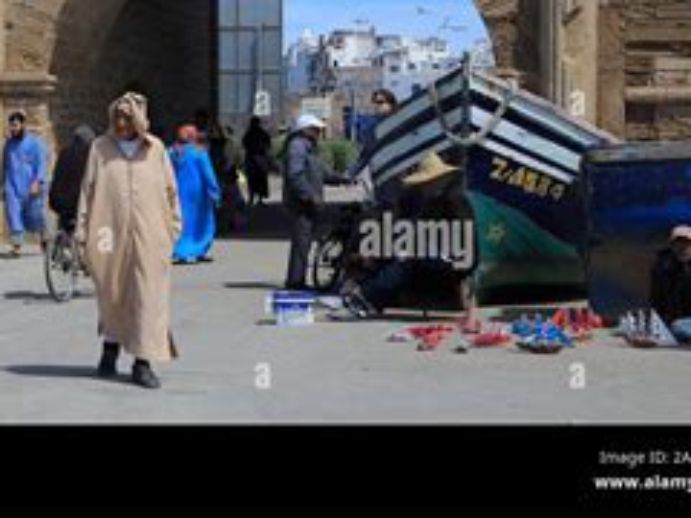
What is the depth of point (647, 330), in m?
9.945
